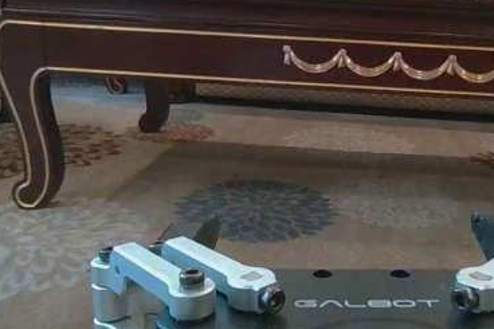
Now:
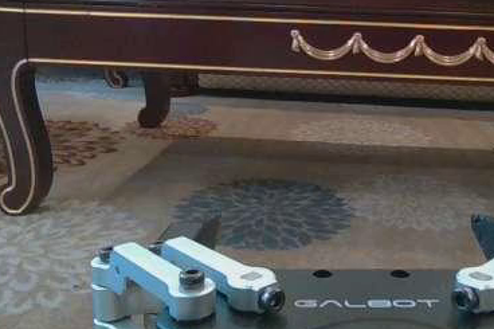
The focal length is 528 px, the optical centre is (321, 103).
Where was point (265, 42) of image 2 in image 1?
[259, 56]
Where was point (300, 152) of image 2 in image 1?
[290, 157]
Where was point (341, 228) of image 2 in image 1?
[326, 225]
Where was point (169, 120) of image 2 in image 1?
[168, 125]
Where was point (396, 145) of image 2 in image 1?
[381, 152]
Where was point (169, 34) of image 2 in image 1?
[174, 47]
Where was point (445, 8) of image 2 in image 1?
[420, 29]
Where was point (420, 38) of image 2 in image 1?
[398, 55]
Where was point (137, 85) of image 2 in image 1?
[137, 92]
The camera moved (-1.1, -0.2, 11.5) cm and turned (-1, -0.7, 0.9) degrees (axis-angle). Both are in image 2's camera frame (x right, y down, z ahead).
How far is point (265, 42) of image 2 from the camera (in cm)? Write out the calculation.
In image 1: (259, 56)
Lens distortion: small
Without the rotation = (259, 56) rotated by (1, 0.7, -0.9) degrees = (265, 48)
Disparity in y = 48 − 42 = 6 px, too small to triangulate
Estimated depth ≈ 95.8 cm
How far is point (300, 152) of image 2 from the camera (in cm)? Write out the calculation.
In image 1: (290, 157)
Lens distortion: small
Without the rotation = (290, 157) rotated by (1, 0.7, -0.9) degrees = (297, 148)
Disparity in y = 148 − 152 = -4 px, too small to triangulate
Estimated depth ≈ 153.3 cm
